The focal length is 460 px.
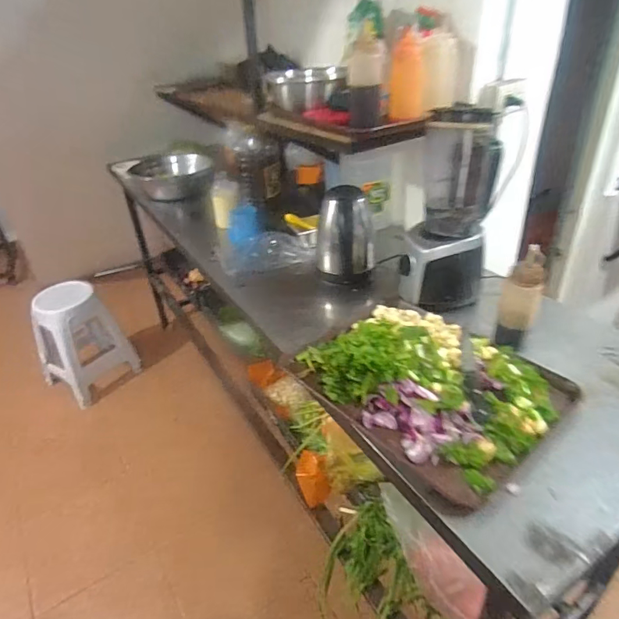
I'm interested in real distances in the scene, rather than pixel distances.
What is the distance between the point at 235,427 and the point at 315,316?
117.1cm

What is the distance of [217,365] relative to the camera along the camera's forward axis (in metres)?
2.011

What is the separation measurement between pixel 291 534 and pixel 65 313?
1446mm

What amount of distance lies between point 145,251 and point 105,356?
0.627m

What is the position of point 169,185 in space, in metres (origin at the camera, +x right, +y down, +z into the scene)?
(-0.566, -0.500, 1.840)

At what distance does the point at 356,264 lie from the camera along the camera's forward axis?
115.0 centimetres

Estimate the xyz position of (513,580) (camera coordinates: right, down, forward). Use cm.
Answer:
(24.8, 33.0, 55.3)

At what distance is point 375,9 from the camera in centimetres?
114.4

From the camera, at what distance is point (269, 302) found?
1228 mm

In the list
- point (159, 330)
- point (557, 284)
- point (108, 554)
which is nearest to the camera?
point (108, 554)

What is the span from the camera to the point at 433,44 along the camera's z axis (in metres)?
0.958

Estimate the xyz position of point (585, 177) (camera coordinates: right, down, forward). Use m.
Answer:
(1.086, -0.518, 1.790)

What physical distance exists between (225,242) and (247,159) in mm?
298

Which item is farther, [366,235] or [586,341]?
[366,235]

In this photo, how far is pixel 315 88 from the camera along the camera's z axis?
1.169 metres

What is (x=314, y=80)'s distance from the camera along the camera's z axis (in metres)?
1.168

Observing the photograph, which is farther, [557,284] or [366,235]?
[557,284]

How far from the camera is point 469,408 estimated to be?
0.733 metres

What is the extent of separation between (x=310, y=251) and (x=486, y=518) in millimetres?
841

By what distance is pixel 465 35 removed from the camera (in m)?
1.056

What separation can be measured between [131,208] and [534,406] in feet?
7.576

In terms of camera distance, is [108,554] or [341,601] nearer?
[341,601]

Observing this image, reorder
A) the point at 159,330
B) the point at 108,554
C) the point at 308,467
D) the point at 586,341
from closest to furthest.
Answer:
1. the point at 586,341
2. the point at 308,467
3. the point at 108,554
4. the point at 159,330
